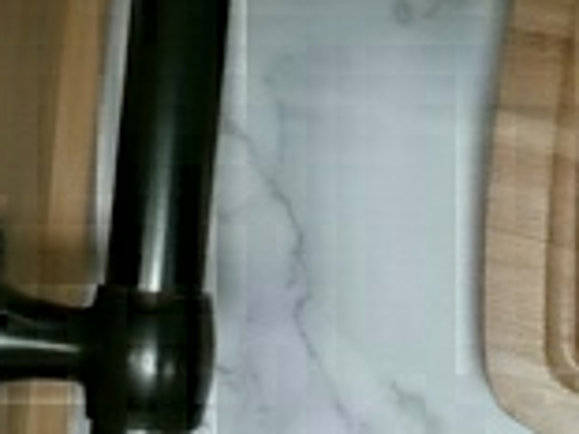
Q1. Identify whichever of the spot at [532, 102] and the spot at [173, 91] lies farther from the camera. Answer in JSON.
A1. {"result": "spot at [532, 102]"}

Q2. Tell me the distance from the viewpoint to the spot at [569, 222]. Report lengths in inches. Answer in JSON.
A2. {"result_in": 11}

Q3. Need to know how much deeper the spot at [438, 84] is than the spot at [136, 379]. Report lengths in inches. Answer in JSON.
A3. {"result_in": 3}

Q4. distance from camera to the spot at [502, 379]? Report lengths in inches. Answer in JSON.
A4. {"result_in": 12}

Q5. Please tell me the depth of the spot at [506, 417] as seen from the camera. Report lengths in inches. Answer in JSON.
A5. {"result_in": 12}

